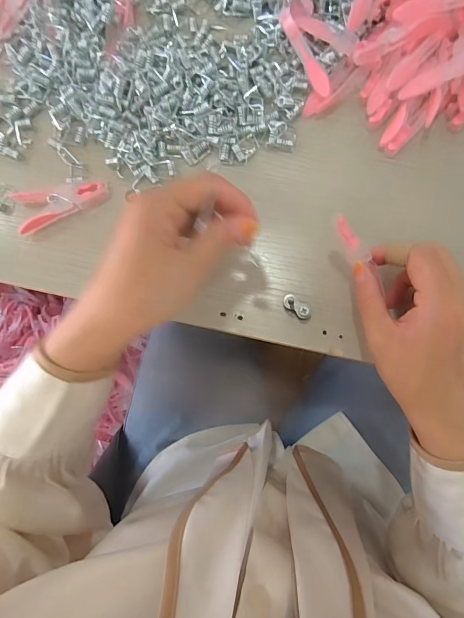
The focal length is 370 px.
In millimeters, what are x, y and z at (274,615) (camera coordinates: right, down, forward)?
(25, 169, 194)

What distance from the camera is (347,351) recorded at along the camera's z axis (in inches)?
11.33

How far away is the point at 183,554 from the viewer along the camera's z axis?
0.701ft

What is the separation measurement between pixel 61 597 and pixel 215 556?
0.081 meters

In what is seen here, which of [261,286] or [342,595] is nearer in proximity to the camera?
[342,595]

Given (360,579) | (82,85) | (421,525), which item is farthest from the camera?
(82,85)

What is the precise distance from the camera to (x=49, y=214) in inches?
12.73

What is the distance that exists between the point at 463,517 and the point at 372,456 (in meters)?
0.195

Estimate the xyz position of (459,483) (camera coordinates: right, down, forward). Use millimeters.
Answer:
(160, 123, 240)

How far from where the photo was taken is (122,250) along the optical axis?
0.218 m

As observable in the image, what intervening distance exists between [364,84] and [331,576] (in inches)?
14.65

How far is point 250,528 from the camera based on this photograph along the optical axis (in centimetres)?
23.4

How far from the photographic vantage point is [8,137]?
0.346 meters

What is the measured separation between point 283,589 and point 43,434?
0.180 m

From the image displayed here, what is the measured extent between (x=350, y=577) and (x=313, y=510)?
63 millimetres

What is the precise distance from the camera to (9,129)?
0.348m

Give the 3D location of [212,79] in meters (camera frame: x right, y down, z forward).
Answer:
(-0.012, -0.187, 0.318)

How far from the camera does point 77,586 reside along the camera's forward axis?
197 mm

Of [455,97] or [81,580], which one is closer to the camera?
[81,580]

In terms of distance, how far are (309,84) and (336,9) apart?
0.071 metres

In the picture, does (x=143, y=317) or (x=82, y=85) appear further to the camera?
(x=82, y=85)

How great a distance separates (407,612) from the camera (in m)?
0.207

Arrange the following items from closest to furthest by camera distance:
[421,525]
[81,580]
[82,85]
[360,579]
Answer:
1. [81,580]
2. [360,579]
3. [421,525]
4. [82,85]
